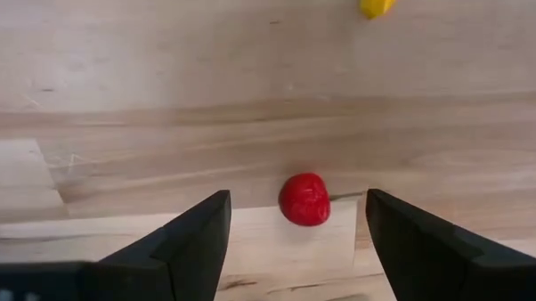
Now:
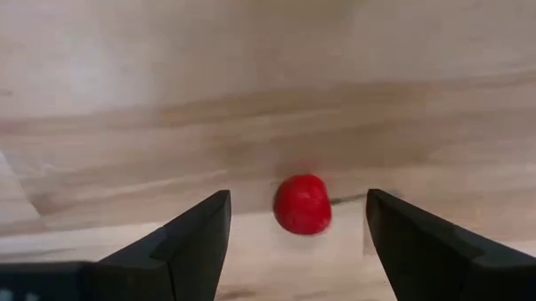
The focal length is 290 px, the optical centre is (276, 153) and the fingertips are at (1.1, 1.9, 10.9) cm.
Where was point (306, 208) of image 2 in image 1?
[308, 202]
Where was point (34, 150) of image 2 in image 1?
[65, 142]
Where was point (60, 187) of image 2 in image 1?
[85, 177]
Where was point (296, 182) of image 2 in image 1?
[299, 179]
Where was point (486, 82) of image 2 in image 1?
[467, 100]
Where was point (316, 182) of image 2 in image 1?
[317, 180]
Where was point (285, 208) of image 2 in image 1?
[289, 203]
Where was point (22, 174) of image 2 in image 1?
[52, 164]
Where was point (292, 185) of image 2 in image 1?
[296, 182]
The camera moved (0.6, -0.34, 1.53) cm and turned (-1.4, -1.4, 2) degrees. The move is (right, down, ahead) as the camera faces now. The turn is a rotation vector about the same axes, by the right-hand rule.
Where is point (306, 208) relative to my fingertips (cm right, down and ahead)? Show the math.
Same point in image 1: (308, 202)
Lens distortion: small
Corrected for the turn = (308, 202) rotated by (1.4, 1.4, -2) degrees = (317, 194)
Shift in y = 194 - 208 = -14 px
Pixels from centre = 194 - 153 = 41 px
Depth = (focal length * move down - pixels from centre * move ahead) / shift = (290 * (-0.34) - 41 * 1.53) / (-14) = (-98.6 - 62.73) / (-14) = -161.33 / (-14) = 11.5 cm
Right of the camera = (x - centre x) * depth / focal length = (306 - 276) * 11.5 / 290 = 1.2 cm
Down from the camera = (y - centre y) * depth / focal length = (208 - 153) * 11.5 / 290 = 2.2 cm
From the fingertips = (right, down, depth) - fingertips = (1.2, 2.2, 11.5) - (1.1, 1.9, 10.9) = (0.1, 0.3, 0.6) cm
Between the fingers? yes
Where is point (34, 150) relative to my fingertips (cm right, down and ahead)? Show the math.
Same point in image 1: (65, 142)
Lens distortion: small
Corrected for the turn = (65, 142) rotated by (1.4, 1.4, -2) degrees = (75, 142)
Shift in x = 75 - 34 = 41 px
Pixels from centre = 75 - 276 = -201 px
Depth = (focal length * move right - pixels from centre * move ahead) / shift = (290 * 0.6 - (-201) * 1.53) / 41 = (174 - (-307.53)) / 41 = 481.53 / 41 = 11.7 cm
Right of the camera ≈ -9.9 cm
Down from the camera ≈ -0.1 cm
From the fingertips = (right, down, depth) - fingertips = (-9.9, -0.1, 11.7) - (1.1, 1.9, 10.9) = (-11.0, -2.0, 0.8) cm
Between the fingers? no
